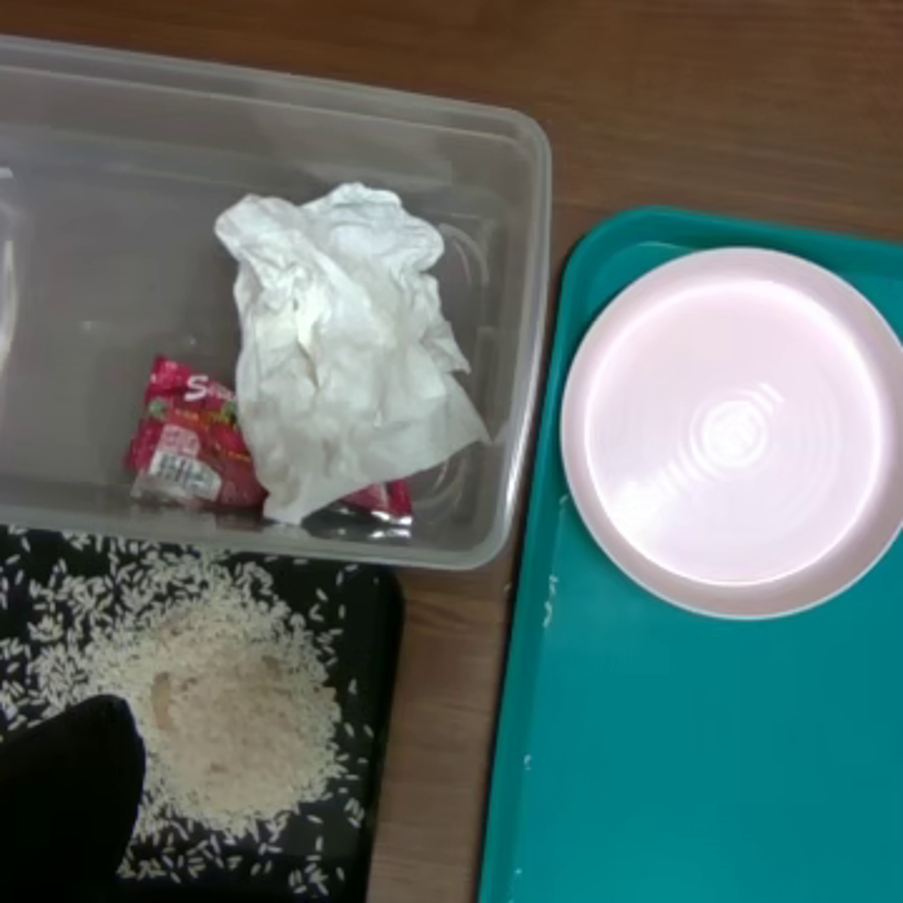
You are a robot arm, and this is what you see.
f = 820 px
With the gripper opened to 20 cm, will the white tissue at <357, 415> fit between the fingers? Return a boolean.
True

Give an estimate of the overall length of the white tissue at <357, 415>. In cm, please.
13.7

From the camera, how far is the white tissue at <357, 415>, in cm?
37.6

